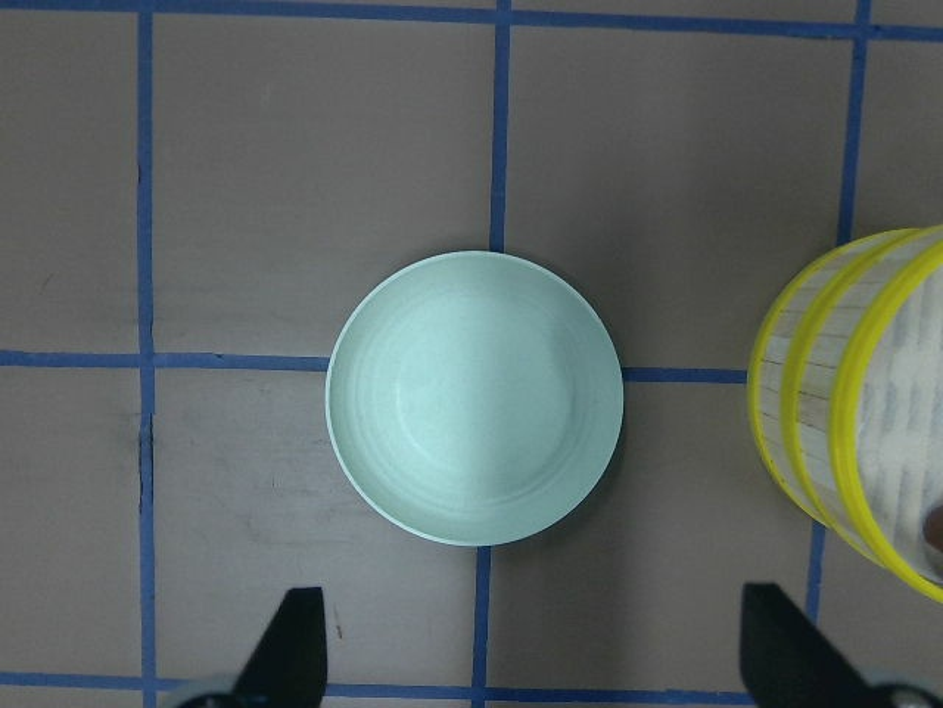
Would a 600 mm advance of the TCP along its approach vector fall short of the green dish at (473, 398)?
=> Nope
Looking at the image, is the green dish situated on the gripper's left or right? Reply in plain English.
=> My answer: left.
